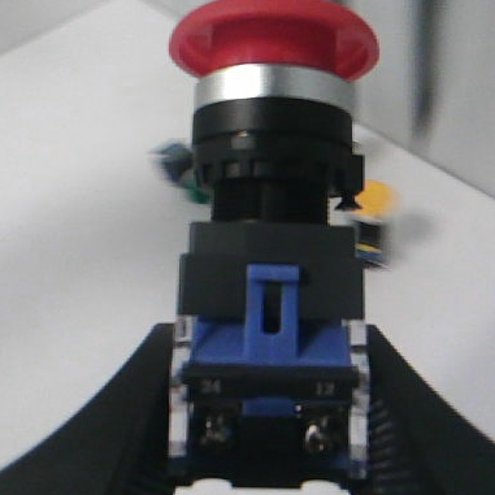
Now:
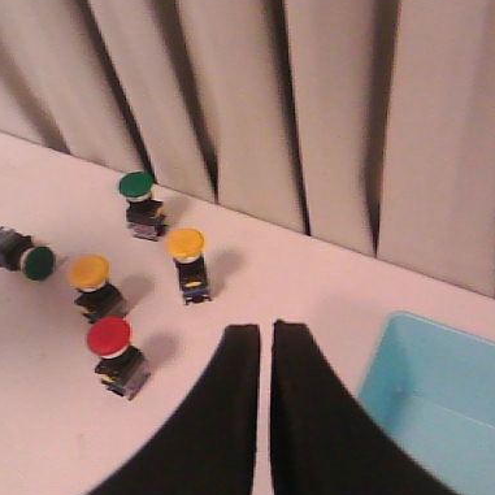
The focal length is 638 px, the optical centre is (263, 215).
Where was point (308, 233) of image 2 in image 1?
out of view
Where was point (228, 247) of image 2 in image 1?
[417, 211]
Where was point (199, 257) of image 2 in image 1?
[385, 220]
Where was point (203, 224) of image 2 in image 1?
[393, 177]
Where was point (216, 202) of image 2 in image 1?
[417, 152]
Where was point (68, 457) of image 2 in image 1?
hidden
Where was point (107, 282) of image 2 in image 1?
hidden
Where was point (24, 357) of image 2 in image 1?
[173, 287]
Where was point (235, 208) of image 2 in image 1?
[440, 165]
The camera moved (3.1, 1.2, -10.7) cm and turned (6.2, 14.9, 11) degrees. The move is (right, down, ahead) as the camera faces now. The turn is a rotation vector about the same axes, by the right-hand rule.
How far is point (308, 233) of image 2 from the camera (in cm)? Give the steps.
Match in image 1: out of view, so can't triangulate
Depth by eye: about 73.6 cm
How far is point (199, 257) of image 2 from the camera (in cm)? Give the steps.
Match in image 1: (385, 220)
Lens distortion: small
Corrected for the turn = (385, 220) rotated by (-6.2, -14.9, -11) degrees = (224, 281)
Disparity in x = 224 - 199 = 25 px
Pixels from centre = 224 - 263 = -39 px
Depth = (focal length * move right - pixels from centre * move ahead) / disparity = (638 * 3.1 - (-39) * (-10.7)) / 25 = (1977.8 - 417.3) / 25 = 1560.5 / 25 = 62.4 cm
